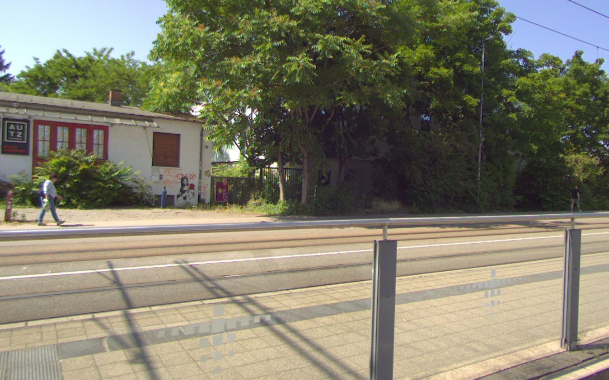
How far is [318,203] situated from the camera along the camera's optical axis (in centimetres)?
1980

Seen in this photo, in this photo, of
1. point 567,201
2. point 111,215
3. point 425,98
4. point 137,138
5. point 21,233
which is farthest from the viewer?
point 567,201

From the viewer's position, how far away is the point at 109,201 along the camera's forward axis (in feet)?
62.7

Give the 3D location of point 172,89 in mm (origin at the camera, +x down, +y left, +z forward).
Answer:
(-4972, 6798, 22551)

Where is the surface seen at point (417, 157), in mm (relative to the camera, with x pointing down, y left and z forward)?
(-1579, -5659, 22559)

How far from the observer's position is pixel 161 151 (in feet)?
71.4

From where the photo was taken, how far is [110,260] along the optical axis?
7.33 m

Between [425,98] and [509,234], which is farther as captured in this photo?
[425,98]

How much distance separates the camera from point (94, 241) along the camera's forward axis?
30.2 feet

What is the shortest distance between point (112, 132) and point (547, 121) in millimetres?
24065

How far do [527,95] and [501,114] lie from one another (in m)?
1.52

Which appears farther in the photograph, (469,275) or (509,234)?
(509,234)

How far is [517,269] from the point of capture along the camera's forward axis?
6.50 meters

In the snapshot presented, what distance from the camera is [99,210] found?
16.5 meters

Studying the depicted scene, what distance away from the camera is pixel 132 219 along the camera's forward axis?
49.2ft

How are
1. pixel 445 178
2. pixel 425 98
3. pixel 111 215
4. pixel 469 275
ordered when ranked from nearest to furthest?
pixel 469 275
pixel 111 215
pixel 445 178
pixel 425 98

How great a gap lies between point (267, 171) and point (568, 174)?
20.9 metres

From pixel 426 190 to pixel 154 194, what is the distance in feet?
45.1

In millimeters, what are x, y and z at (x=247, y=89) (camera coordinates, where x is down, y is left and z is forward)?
(-3155, 1867, 14473)

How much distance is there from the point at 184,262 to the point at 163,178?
15.4m

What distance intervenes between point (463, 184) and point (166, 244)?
789 inches

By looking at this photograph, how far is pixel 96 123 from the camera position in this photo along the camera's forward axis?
19928mm

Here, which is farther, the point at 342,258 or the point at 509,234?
the point at 509,234
